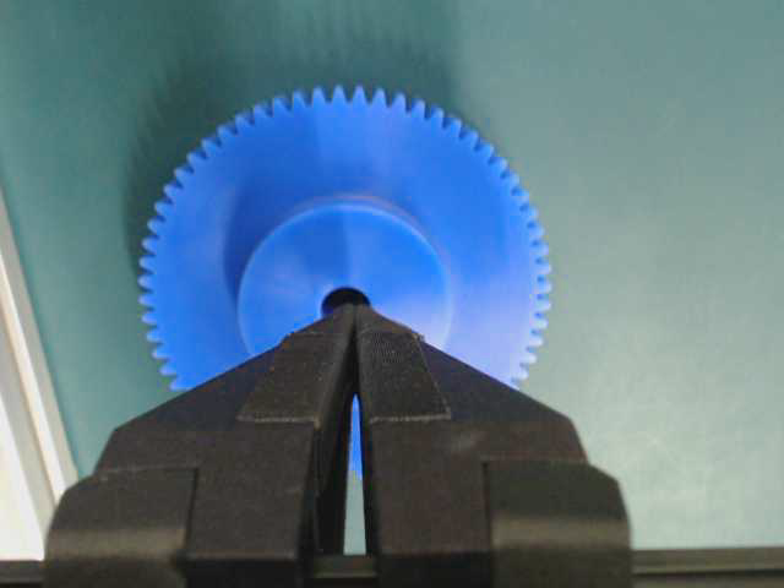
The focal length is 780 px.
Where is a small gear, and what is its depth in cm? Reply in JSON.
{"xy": [344, 245], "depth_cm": 18.4}
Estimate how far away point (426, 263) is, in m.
0.186
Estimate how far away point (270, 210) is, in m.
0.189
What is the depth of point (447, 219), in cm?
19.0
